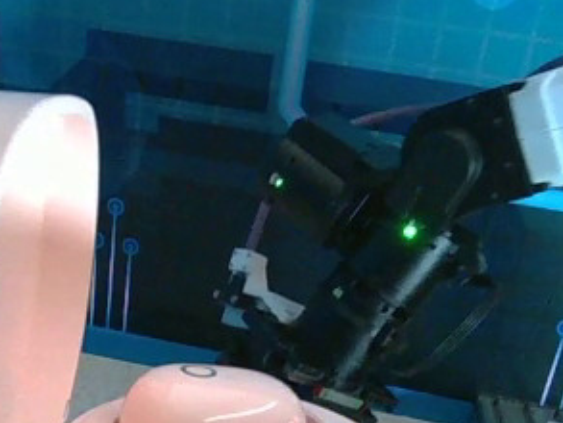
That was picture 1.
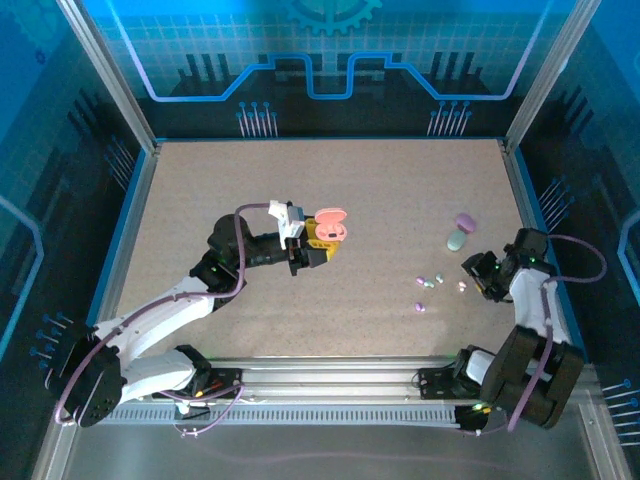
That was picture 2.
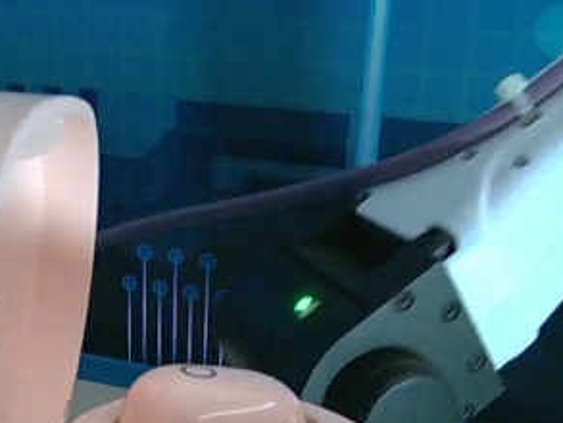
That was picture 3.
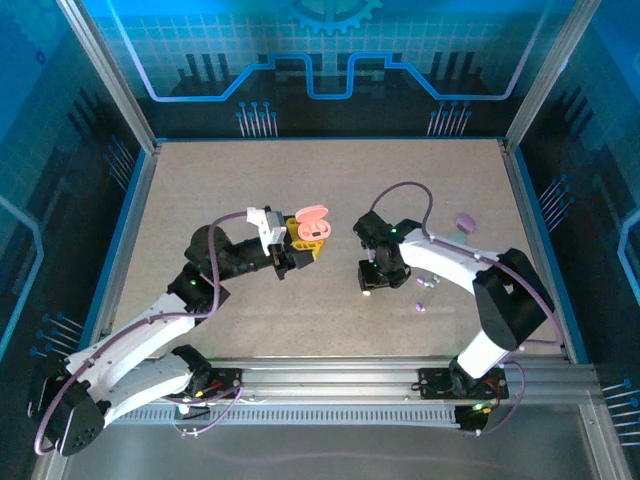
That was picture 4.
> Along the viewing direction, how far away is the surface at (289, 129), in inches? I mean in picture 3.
28.8 inches
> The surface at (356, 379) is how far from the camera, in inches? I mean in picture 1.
17.6 inches
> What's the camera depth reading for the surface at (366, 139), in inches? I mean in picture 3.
28.2 inches
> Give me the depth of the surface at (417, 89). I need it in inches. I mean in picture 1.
26.3 inches
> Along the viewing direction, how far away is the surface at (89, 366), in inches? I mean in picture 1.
27.0 inches
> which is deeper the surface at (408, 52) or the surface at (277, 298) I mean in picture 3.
the surface at (408, 52)
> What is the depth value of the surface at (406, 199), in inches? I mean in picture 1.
15.8 inches
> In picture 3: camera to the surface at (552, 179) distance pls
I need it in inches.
9.0 inches
